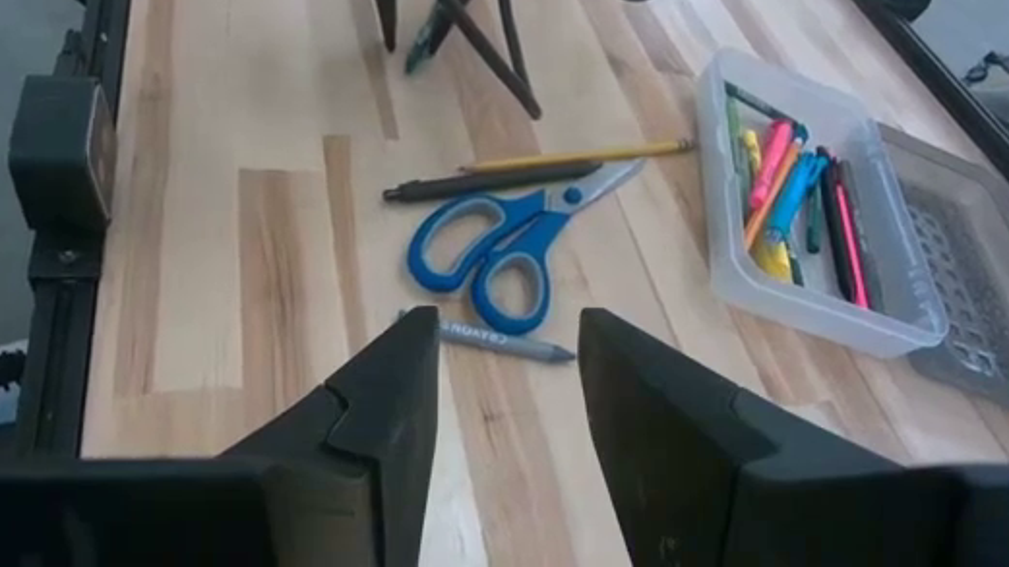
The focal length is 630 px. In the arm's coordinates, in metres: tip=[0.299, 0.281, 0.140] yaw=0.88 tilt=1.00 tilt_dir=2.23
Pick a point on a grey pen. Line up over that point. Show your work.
Grey pen: pixel (459, 333)
Spot straight below the gripper: (341, 504)
Gap right in the picture ≈ 0.047 m
Gap up in the picture ≈ 0.077 m
Picture right, in the arm's axes = (cos(yaw), sin(yaw)) = (cos(0.88), sin(0.88)) = (0.637, 0.771)
Picture up, in the arm's axes = (-sin(yaw), cos(yaw)) = (-0.771, 0.637)
Move = gap right × picture right + gap up × picture up = 0.047 × (0.637, 0.771) + 0.077 × (-0.771, 0.637) = (-0.029, 0.085) m
Goal = tip + move = (0.299, 0.281) + (-0.029, 0.085) = (0.270, 0.366) m
Length of the move = √((-0.029)² + 0.085²) = 0.090 m
Already lined up (within 0.02 m)? 0.090 ≥ 0.02, so no
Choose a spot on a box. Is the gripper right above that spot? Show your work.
Box: pixel (907, 328)
Spot straight below the gripper: (341, 504)
Gap right in the picture ≈ 0.294 m
Gap up in the picture ≈ 0.101 m
Picture right, in the arm's axes = (cos(yaw), sin(yaw)) = (cos(0.88), sin(0.88)) = (0.637, 0.771)
Picture up, in the arm's axes = (-sin(yaw), cos(yaw)) = (-0.771, 0.637)
Move = gap right × picture right + gap up × picture up = 0.294 × (0.637, 0.771) + 0.101 × (-0.771, 0.637) = (0.109, 0.291) m
Goal = tip + move = (0.299, 0.281) + (0.109, 0.291) = (0.408, 0.572) m
Length of the move = √(0.109² + 0.291²) = 0.311 m
Lined up (within 0.02 m)? 0.311 ≥ 0.02, so no
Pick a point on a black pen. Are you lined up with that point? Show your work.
Black pen: pixel (417, 190)
Spot straight below the gripper: (341, 504)
Gap right in the picture ≈ 0.025 m
Gap up in the picture ≈ 0.154 m
Picture right, in the arm's axes = (cos(yaw), sin(yaw)) = (cos(0.88), sin(0.88)) = (0.637, 0.771)
Picture up, in the arm's axes = (-sin(yaw), cos(yaw)) = (-0.771, 0.637)
Move = gap right × picture right + gap up × picture up = 0.025 × (0.637, 0.771) + 0.154 × (-0.771, 0.637) = (-0.103, 0.117) m
Goal = tip + move = (0.299, 0.281) + (-0.103, 0.117) = (0.196, 0.398) m
Length of the move = √((-0.103)² + 0.117²) = 0.156 m
Lined up (within 0.02 m)? 0.156 ≥ 0.02, so no
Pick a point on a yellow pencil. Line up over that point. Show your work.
Yellow pencil: pixel (667, 148)
Spot straight below the gripper: (341, 504)
Gap right in the picture ≈ 0.199 m
Gap up in the picture ≈ 0.238 m
Picture right, in the arm's axes = (cos(yaw), sin(yaw)) = (cos(0.88), sin(0.88)) = (0.637, 0.771)
Picture up, in the arm's axes = (-sin(yaw), cos(yaw)) = (-0.771, 0.637)
Move = gap right × picture right + gap up × picture up = 0.199 × (0.637, 0.771) + 0.238 × (-0.771, 0.637) = (-0.057, 0.305) m
Goal = tip + move = (0.299, 0.281) + (-0.057, 0.305) = (0.242, 0.586) m
Length of the move = √((-0.057)² + 0.305²) = 0.310 m
Already lined up (within 0.02 m)? 0.310 ≥ 0.02, so no
